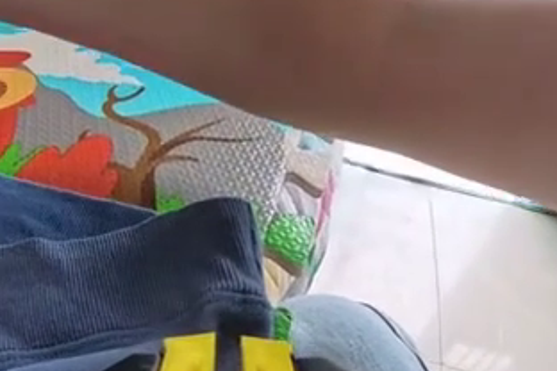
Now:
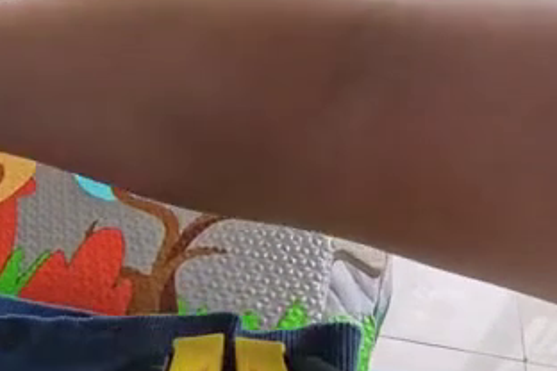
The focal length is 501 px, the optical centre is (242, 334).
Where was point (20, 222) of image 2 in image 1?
[19, 124]
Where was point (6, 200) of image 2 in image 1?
[7, 108]
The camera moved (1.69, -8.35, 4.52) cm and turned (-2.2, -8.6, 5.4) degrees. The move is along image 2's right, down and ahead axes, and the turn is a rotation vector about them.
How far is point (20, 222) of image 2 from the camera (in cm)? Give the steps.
Same point in image 1: (19, 124)
Lens distortion: too large to triangulate
Depth ~ 30.9 cm
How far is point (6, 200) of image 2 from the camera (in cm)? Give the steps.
Same point in image 1: (7, 108)
Lens distortion: too large to triangulate
Depth ~ 32.2 cm
